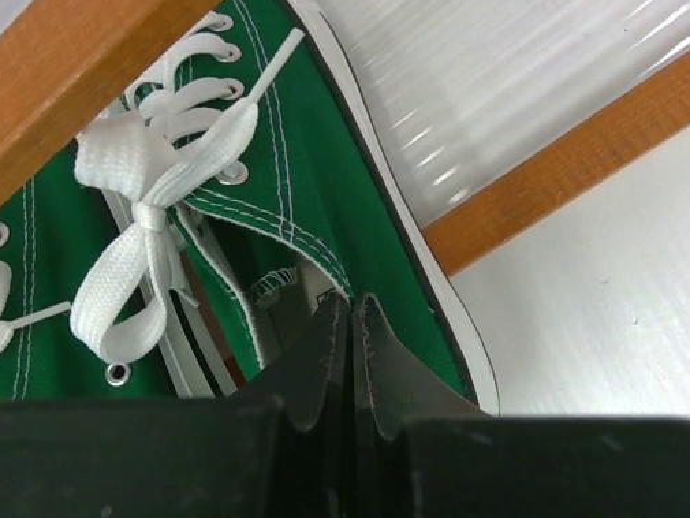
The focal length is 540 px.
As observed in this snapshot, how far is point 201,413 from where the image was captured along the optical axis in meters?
0.034

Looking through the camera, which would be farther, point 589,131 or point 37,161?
point 589,131

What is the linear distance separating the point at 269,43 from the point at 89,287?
0.100 metres

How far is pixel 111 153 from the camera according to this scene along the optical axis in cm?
11.8

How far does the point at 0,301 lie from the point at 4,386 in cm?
2.7

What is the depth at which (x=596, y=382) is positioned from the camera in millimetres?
194

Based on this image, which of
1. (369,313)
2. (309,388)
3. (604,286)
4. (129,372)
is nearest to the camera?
(309,388)

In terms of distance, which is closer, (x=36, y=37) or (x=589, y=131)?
(x=36, y=37)

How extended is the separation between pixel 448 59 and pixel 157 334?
6.22 inches

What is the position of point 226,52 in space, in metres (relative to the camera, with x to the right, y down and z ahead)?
(-0.039, -0.068, 0.174)

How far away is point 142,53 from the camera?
3.36 inches

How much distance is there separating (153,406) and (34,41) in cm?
8.1

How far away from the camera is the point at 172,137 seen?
15.3cm

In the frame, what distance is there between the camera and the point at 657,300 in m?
0.188

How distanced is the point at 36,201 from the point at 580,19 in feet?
0.706

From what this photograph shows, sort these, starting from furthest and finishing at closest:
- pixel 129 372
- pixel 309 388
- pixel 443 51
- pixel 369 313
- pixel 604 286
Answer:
pixel 443 51, pixel 604 286, pixel 129 372, pixel 369 313, pixel 309 388

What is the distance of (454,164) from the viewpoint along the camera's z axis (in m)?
0.216

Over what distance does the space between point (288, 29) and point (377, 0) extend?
0.067m

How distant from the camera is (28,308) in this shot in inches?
6.83

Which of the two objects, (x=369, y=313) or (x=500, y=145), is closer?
(x=369, y=313)

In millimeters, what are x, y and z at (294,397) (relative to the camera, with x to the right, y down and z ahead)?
(-7, 20, 80)

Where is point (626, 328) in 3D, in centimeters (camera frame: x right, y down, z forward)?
(10.1, 2.5, 19.1)

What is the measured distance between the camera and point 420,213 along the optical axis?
219mm
